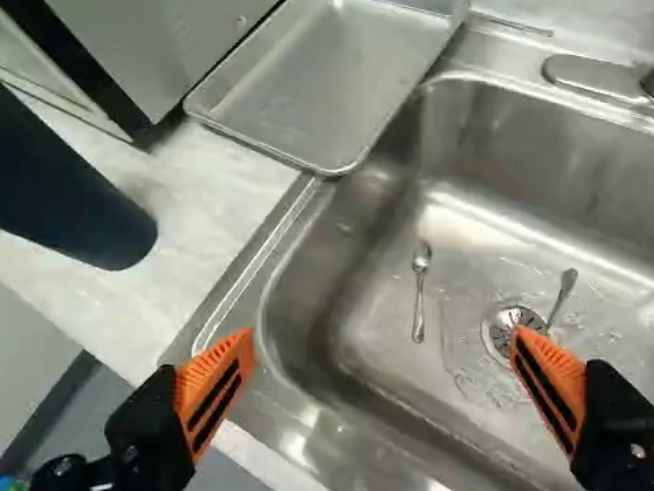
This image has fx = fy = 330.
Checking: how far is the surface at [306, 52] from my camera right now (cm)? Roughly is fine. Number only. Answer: 46
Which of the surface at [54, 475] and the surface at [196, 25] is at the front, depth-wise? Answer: surface at [54, 475]
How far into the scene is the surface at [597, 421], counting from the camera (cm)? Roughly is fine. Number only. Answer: 10
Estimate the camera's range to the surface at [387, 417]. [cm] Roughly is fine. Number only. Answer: 39
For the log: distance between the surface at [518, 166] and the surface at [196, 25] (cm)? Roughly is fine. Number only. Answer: 43
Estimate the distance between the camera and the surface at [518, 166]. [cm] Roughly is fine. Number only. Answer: 43
